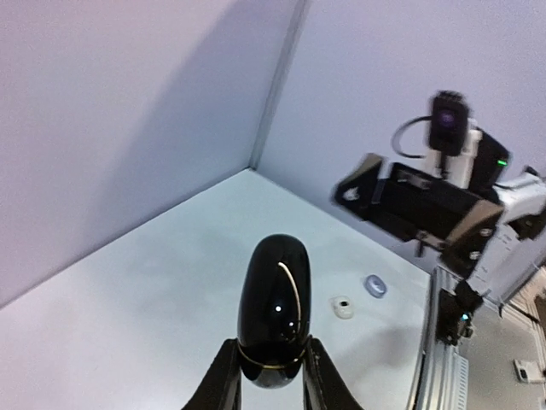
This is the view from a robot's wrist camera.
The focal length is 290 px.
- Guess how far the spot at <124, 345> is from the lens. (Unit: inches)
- That's 15.8 in.
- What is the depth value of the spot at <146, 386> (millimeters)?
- I'd say 360 mm.
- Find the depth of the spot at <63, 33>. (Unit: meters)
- The depth is 0.273 m.
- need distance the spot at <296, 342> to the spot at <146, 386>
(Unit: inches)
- Roughly 16.6 in.
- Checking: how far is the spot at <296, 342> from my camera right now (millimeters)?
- Close to 81 mm.
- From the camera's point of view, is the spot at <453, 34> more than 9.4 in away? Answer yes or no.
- Yes
